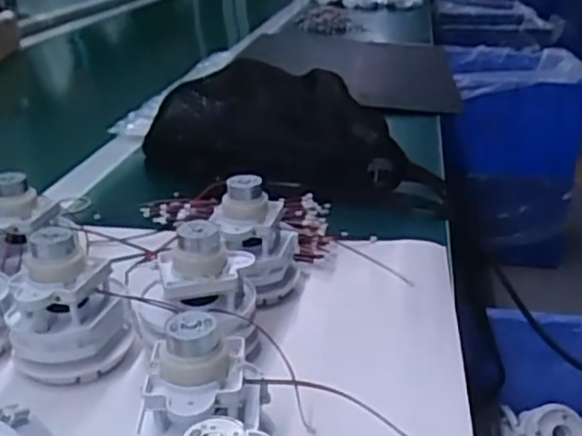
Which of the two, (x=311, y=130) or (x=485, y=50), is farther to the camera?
(x=485, y=50)

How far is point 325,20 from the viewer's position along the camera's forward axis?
154.0 cm

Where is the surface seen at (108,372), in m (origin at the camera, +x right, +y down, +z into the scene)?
(-0.109, 0.092, 0.406)

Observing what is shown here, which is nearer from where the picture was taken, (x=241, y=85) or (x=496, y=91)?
(x=241, y=85)

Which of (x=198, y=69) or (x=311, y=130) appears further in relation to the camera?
(x=198, y=69)

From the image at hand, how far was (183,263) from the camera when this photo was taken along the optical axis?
39.1cm

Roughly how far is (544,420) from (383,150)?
0.381 meters

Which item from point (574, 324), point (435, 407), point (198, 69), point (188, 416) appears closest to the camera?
point (188, 416)

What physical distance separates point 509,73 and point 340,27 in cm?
89.2

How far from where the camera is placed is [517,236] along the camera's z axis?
2.080m

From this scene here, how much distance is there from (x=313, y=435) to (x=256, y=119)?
1.193ft

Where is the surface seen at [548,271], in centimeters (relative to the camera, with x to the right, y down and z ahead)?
(86.7, 17.9, 223.5)

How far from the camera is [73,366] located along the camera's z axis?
393mm

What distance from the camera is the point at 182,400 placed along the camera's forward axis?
29.8 centimetres

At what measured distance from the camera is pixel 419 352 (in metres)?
0.481

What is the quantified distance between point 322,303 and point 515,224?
66.51 inches

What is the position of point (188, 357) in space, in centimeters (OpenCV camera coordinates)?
(-4.5, 6.2, 30.0)

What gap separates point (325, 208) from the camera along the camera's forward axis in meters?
0.605

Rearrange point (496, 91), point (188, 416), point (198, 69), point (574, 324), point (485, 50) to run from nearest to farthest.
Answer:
point (188, 416) → point (574, 324) → point (198, 69) → point (496, 91) → point (485, 50)

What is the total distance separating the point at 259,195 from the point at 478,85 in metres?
1.678

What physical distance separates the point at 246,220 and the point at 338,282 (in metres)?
0.103

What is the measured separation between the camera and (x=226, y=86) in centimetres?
67.1

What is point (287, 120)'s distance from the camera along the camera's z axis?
2.114 feet
